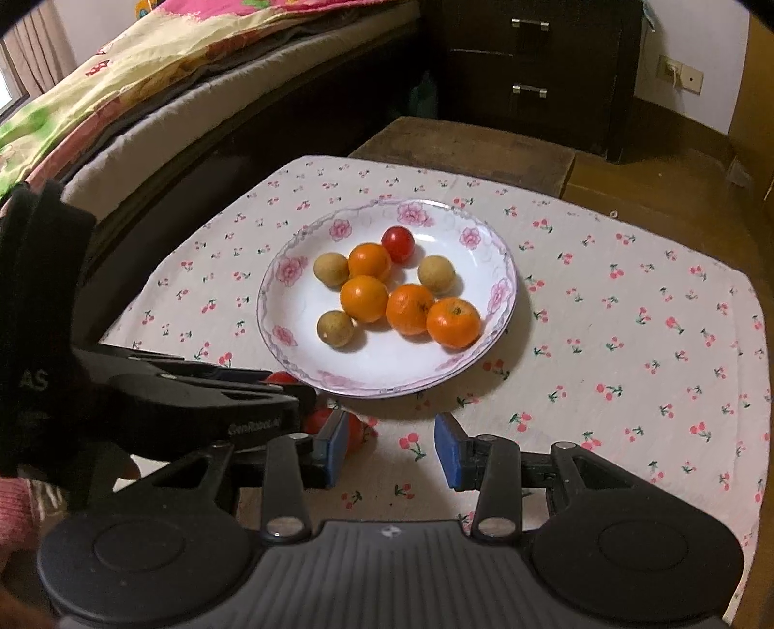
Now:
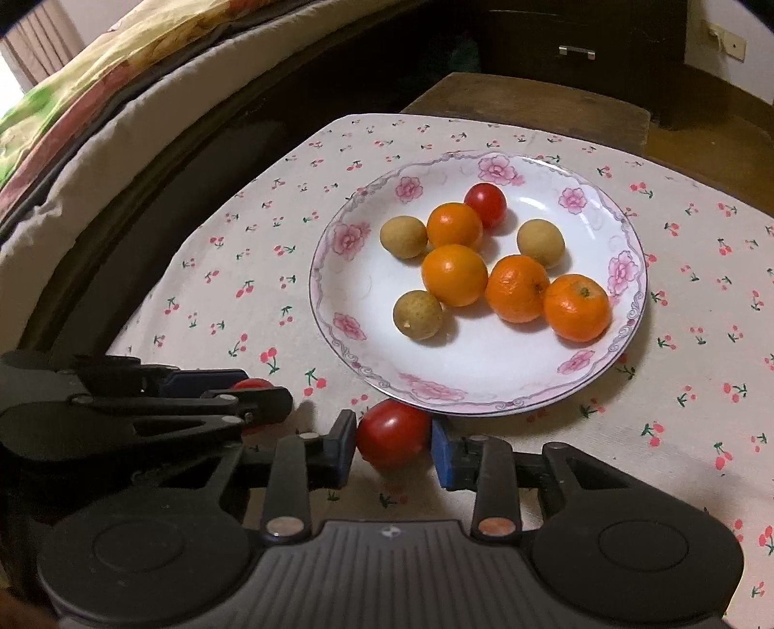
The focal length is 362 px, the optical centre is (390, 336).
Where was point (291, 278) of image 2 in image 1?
[246, 299]
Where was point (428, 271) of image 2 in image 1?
[344, 295]
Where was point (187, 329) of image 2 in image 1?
[160, 337]
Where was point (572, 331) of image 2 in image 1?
[446, 339]
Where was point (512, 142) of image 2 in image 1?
[435, 187]
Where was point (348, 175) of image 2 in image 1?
[297, 214]
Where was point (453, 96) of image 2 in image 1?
[396, 140]
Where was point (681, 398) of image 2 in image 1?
[552, 395]
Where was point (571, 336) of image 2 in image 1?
[447, 343]
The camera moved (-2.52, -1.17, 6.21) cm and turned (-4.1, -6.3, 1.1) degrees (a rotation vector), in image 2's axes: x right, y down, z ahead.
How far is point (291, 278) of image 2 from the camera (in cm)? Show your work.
In image 1: (246, 299)
Lens distortion: too large to triangulate
Depth ~ 24.5 cm
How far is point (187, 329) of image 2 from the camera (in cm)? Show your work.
In image 1: (160, 337)
Lens distortion: too large to triangulate
Depth ~ 24.8 cm
